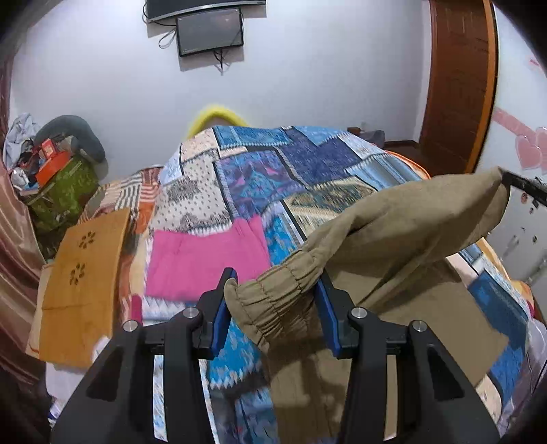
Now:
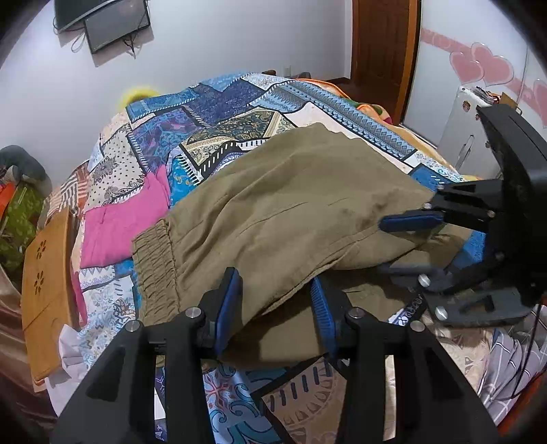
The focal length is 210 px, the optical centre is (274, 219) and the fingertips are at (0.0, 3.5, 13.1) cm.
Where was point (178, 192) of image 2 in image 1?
[279, 258]
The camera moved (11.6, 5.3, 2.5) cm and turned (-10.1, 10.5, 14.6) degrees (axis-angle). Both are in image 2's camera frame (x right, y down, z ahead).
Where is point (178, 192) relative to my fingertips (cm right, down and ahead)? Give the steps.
In image 1: (279, 258)
Lens distortion: too large to triangulate
Depth: about 31.8 cm
Right of the camera: about -15.7 cm
Down from the camera: about -4.5 cm
Offset = (right, down, depth) - fingertips = (-15.7, -4.5, 31.8) - (0.0, 3.5, 13.1) = (-15.7, -8.0, 18.7) cm
Would closing now pinch that exact spot? no
